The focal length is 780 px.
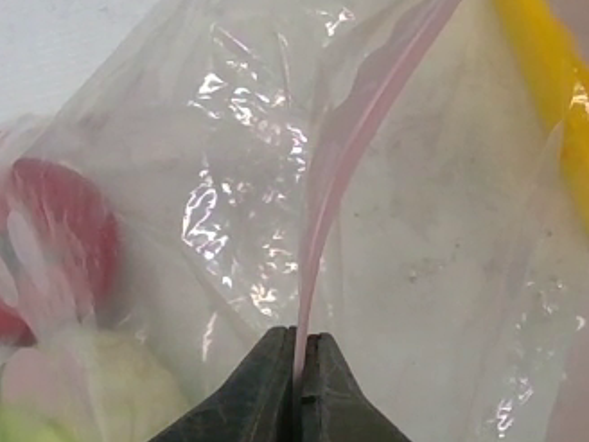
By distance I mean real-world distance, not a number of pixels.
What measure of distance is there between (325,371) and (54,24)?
34.2cm

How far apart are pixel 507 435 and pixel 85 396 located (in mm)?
214

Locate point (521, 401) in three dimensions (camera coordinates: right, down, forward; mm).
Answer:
(108, 86, 361)

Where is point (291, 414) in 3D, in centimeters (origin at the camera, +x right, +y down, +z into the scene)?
(0.0, 3.0, 12.0)

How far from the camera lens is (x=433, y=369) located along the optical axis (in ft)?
1.20

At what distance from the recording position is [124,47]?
1.298 feet

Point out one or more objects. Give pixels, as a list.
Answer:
- clear dotted zip-top bag [381,176]

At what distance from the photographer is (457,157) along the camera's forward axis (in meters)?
0.39

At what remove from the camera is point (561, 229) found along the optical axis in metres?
0.38

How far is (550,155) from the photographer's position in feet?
1.27

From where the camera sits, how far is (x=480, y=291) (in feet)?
1.23

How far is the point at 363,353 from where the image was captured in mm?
368

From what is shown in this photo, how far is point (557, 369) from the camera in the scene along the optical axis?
0.36 metres

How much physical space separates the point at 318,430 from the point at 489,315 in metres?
0.29

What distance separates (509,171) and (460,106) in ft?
0.14

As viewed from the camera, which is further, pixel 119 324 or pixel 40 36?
pixel 40 36
